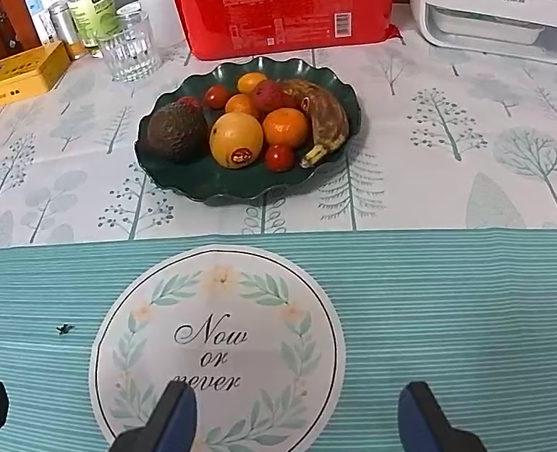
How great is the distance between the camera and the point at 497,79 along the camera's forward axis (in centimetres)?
51.1

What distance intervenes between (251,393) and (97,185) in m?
0.30

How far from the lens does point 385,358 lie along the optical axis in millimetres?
305

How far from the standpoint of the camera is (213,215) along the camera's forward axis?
0.41 meters

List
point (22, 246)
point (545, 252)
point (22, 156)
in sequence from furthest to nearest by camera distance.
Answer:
point (22, 156)
point (22, 246)
point (545, 252)

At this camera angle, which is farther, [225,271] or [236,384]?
[225,271]

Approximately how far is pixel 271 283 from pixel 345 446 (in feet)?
0.47

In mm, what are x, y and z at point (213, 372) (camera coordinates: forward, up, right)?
(314, -108, -49)

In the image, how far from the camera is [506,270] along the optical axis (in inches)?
13.26

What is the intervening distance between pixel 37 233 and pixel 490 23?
2.062 feet

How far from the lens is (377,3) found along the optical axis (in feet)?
1.74

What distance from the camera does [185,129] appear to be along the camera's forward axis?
1.379 ft

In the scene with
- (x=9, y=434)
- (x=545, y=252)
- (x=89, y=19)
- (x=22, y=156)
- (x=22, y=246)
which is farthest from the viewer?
(x=89, y=19)

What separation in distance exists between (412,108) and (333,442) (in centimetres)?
37.3

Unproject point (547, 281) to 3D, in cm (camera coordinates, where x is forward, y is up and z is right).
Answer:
(32.4, -4.2, 22.8)

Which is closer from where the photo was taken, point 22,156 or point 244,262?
point 244,262

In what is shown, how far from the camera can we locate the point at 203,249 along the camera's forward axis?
388 millimetres

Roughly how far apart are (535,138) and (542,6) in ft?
0.67

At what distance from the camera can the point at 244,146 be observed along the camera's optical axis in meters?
0.41

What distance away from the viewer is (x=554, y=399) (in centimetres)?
26.2

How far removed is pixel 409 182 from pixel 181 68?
1.250 ft

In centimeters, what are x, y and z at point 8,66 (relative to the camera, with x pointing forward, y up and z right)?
(65.1, 29.9, -48.3)
